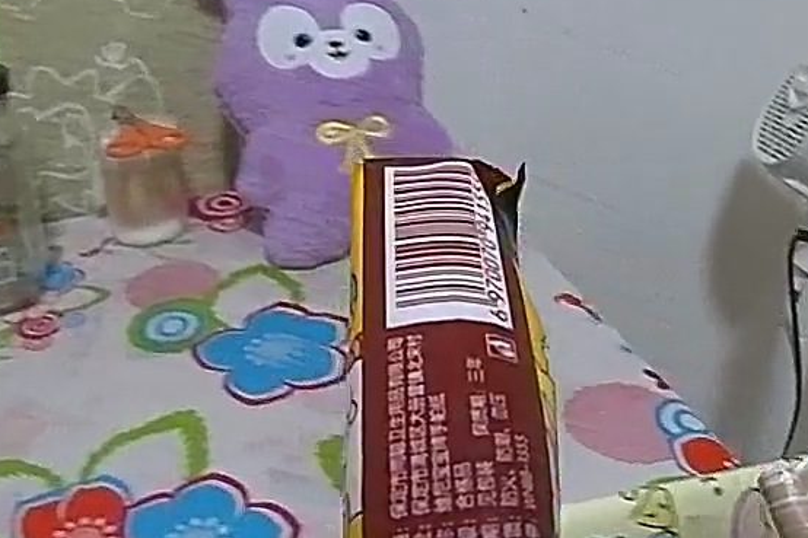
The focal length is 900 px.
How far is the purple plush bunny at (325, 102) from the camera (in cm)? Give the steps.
True size ≈ 12.2 cm
Edges: (237, 128), (421, 75)
Size in pixels = √((421 - 237)² + (128 - 75)²) = 191 px
Depth = focal length · true size / size in pixels = 900 · 12.2 / 191 = 57.5 cm
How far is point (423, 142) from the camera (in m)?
0.55
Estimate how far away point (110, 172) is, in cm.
54.4
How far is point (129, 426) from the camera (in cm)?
40.9
